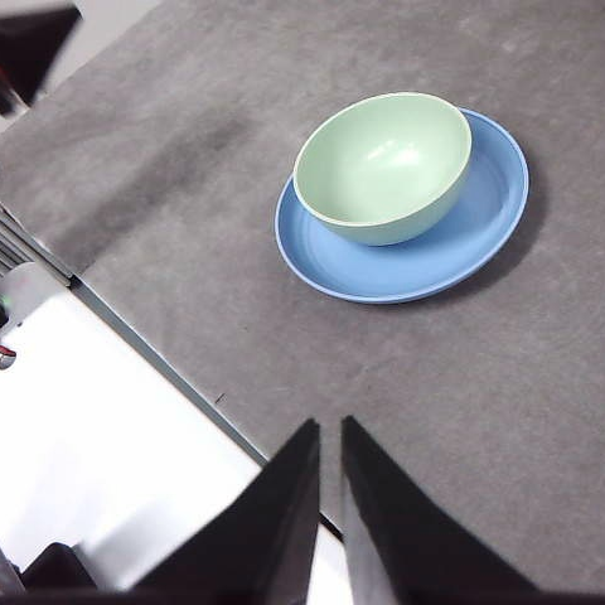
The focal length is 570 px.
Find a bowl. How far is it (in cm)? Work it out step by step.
Position in the image: (381, 169)
Edge pixels: (326, 226), (448, 103)
Size in pixels = sqrt((448 - 326)^2 + (226 - 103)^2) = 173 px
Physical size: about 13.4 cm
Distance = focal length * physical size / size in pixels = 570 * 13.4 / 173 = 44.2 cm
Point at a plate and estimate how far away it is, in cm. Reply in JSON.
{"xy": [411, 270], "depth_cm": 42.2}
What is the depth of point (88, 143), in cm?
66.1
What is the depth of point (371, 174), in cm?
47.6
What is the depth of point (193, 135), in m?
0.611
